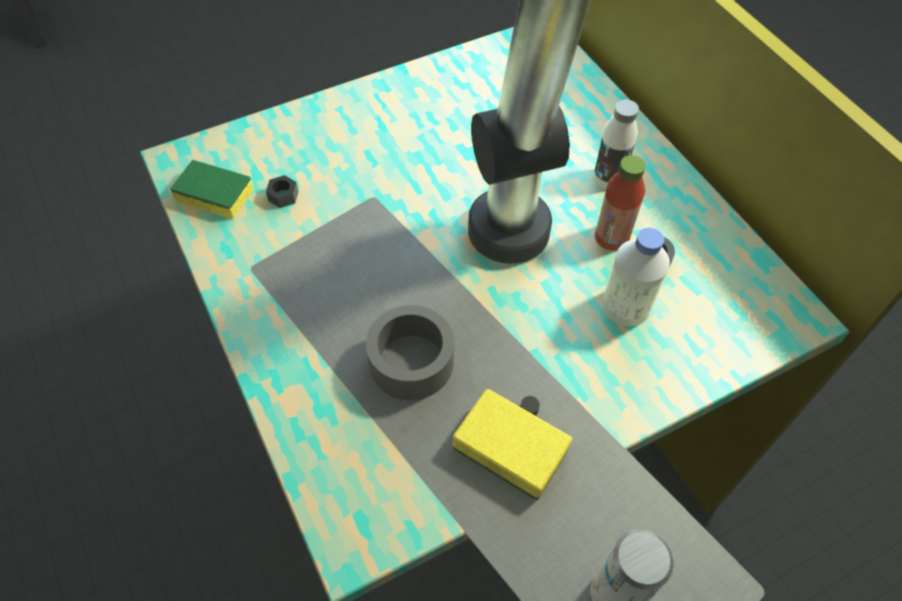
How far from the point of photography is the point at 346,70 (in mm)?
2271

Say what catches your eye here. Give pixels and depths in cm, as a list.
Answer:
- nut (280, 186): 109.1 cm

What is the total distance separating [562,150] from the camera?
0.895 metres

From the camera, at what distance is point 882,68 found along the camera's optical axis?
230.6cm

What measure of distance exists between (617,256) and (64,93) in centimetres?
189.7

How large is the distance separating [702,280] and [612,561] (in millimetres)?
455

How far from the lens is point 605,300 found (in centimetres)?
97.7

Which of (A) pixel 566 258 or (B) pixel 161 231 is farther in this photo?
(B) pixel 161 231

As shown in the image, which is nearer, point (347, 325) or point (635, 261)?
point (635, 261)

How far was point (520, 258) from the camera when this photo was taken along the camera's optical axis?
1019mm

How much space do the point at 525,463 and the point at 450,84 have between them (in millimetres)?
648

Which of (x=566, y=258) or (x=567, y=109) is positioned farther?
(x=567, y=109)

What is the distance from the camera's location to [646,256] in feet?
2.911

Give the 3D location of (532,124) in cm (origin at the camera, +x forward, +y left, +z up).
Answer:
(83.7, -8.7, 18.9)

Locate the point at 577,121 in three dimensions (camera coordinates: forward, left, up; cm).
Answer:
(118.2, -19.1, 27.1)

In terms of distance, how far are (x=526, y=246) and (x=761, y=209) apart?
333 millimetres

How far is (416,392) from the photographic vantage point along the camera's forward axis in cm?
90.3

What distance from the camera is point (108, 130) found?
2.124 meters
